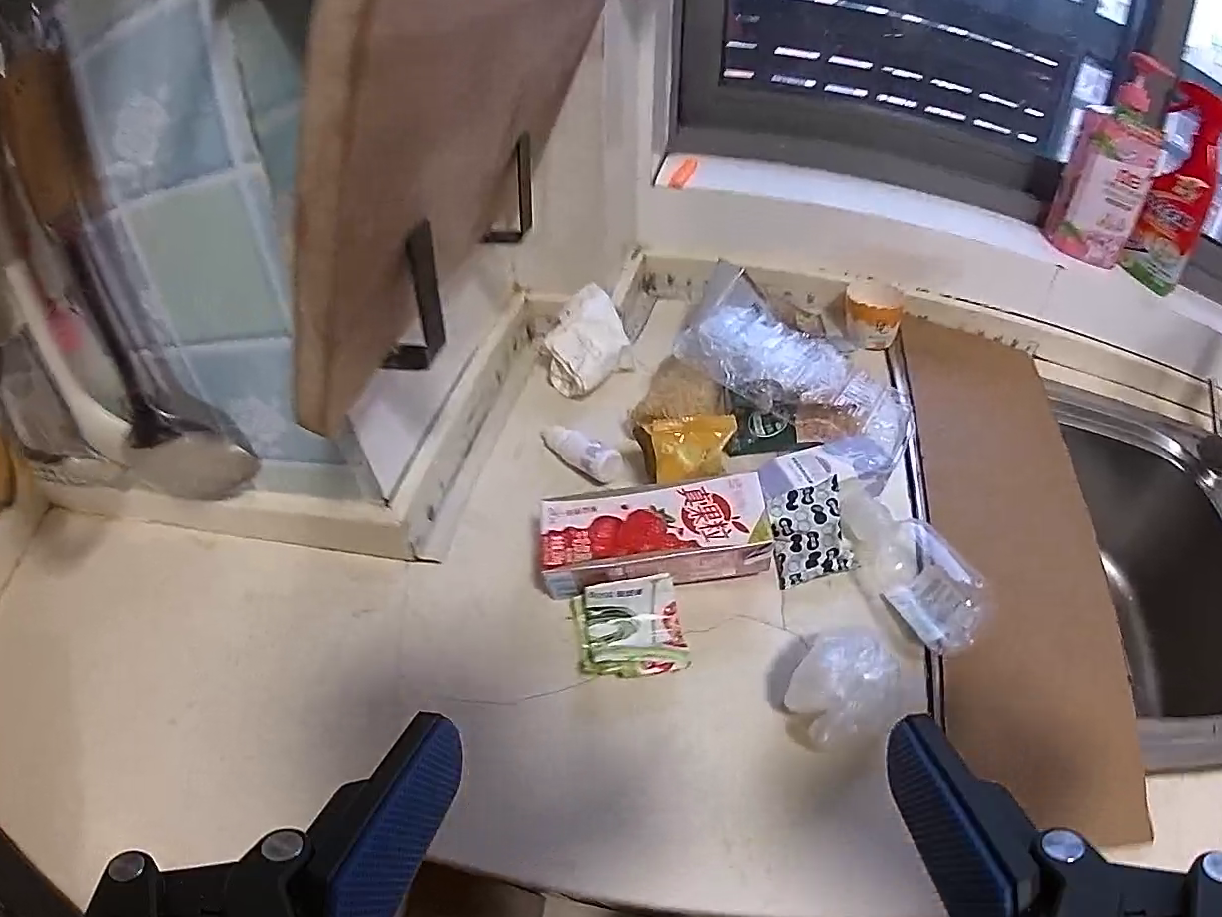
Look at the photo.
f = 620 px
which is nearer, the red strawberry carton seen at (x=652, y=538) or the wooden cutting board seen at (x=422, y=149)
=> The wooden cutting board.
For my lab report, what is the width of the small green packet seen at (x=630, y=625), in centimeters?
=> About 6.2 cm.
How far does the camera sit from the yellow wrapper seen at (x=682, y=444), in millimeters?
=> About 409 mm.
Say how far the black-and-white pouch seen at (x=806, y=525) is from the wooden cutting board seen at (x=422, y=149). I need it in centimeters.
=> About 32.3 cm.
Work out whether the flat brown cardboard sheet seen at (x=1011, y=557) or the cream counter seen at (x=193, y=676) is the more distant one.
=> The flat brown cardboard sheet.
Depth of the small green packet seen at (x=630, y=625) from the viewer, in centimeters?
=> About 37.5 cm.
